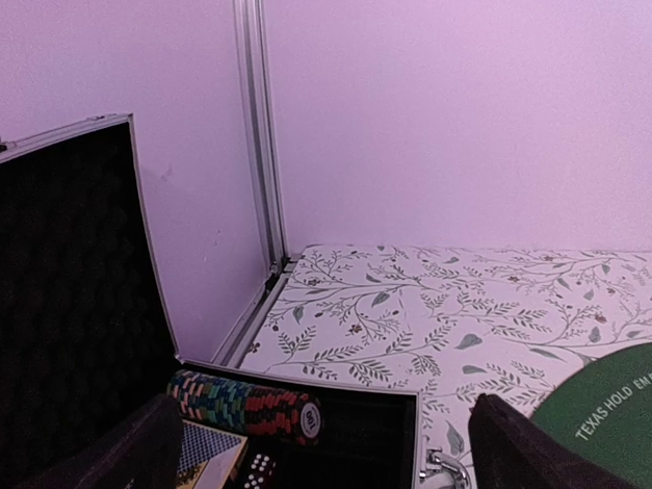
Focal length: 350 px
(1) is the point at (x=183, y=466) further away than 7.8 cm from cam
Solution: yes
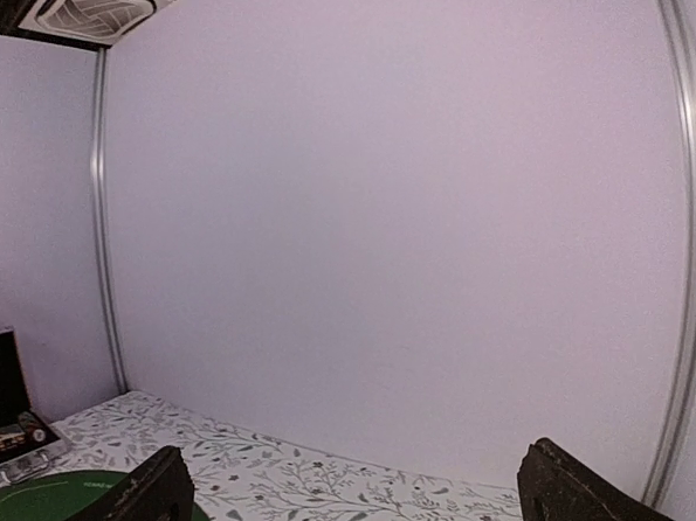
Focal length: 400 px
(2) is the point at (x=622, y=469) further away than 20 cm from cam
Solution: yes
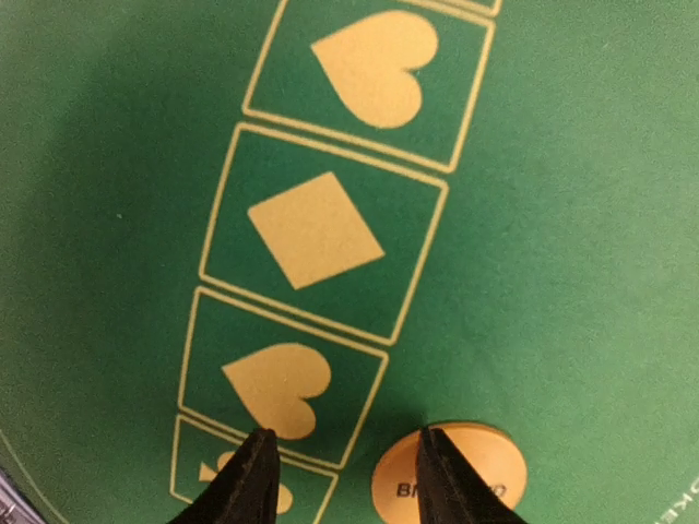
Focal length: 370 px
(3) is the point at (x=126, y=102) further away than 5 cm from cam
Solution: yes
